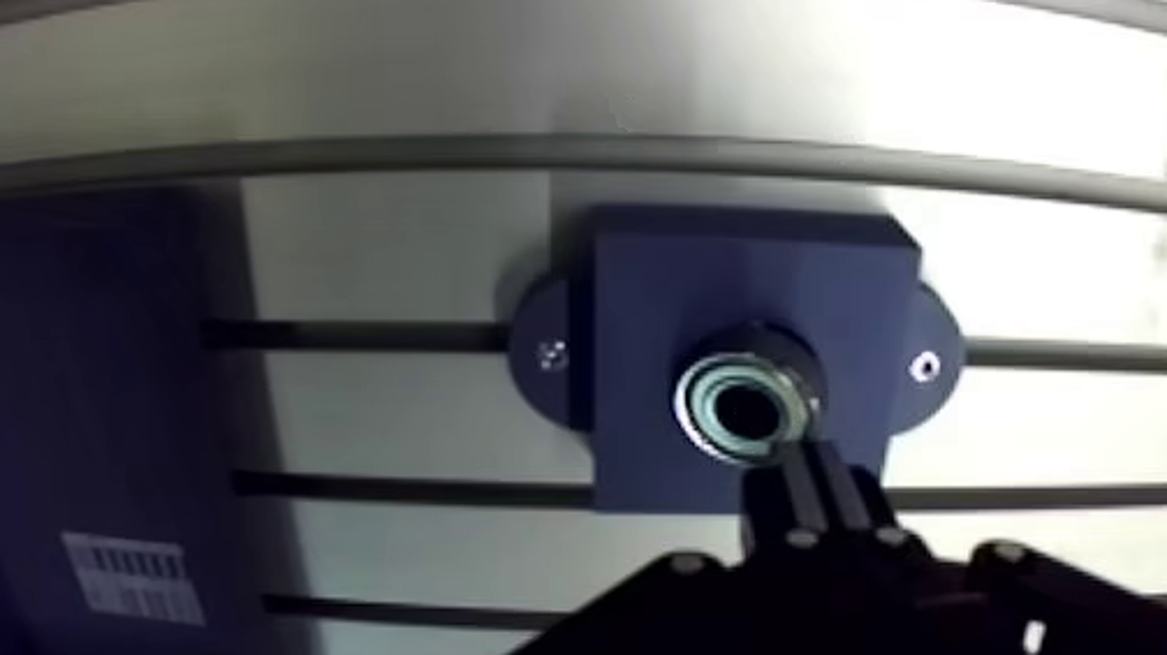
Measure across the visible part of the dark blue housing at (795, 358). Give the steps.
Real size ≈ 11.9 cm
Endpoints: (508, 358), (964, 358)
Size in pixels = 964 - 508 = 456 px
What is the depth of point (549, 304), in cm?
21.7
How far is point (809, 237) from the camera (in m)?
0.20
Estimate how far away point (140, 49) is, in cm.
18.9
